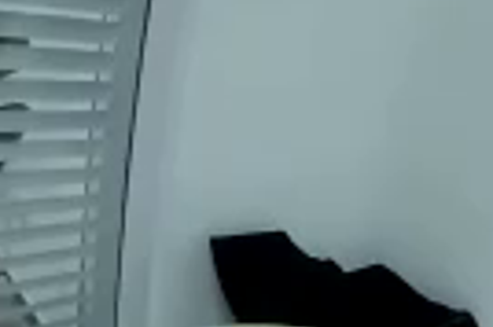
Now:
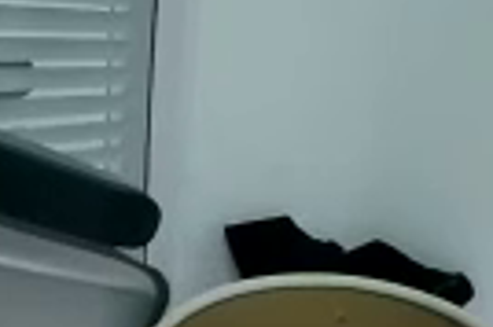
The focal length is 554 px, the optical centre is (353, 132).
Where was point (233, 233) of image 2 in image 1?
[220, 245]
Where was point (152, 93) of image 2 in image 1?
[139, 84]
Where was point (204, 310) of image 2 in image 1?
out of view
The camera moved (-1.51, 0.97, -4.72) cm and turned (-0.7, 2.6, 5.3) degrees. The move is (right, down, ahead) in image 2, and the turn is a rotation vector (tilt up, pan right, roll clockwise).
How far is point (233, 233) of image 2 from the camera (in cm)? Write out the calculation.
Same point in image 1: (220, 245)
Lens distortion: small
With the camera's turn undone = (220, 245) rotated by (0.7, -2.6, -5.3) degrees = (204, 252)
Parallax in x = 204 - 233 = -29 px
Pixels from centre = 204 - 353 = -149 px
Depth = (focal length * move right - pixels from centre * move ahead) / parallax = (554 * (-1.51) - (-149) * (-4.72)) / (-29) = (-836.54 - 703.28) / (-29) = -1539.82 / (-29) = 53.1 cm
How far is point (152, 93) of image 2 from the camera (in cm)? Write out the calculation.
Same point in image 1: (139, 84)
Lens distortion: too large to triangulate
Estimated depth ~ 44.9 cm
